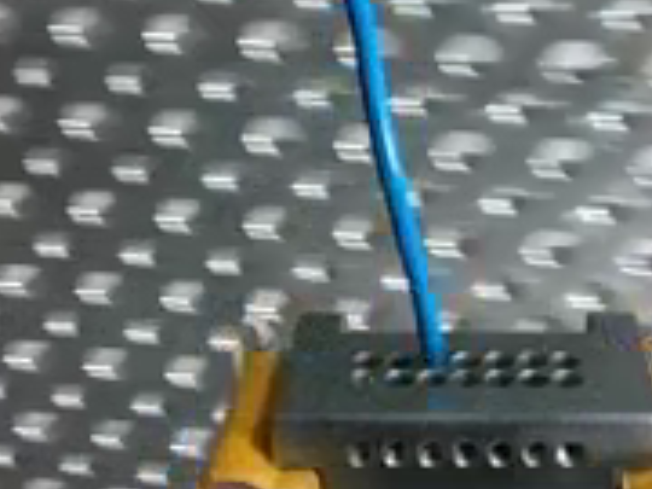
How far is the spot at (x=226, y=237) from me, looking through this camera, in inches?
9.5 inches.
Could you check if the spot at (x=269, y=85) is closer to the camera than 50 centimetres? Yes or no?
Yes.
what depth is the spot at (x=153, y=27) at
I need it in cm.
22.5 centimetres.
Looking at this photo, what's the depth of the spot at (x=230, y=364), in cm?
25.6 centimetres.
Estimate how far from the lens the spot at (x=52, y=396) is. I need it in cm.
27.3 centimetres.
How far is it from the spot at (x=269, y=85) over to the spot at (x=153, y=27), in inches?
1.0 inches.
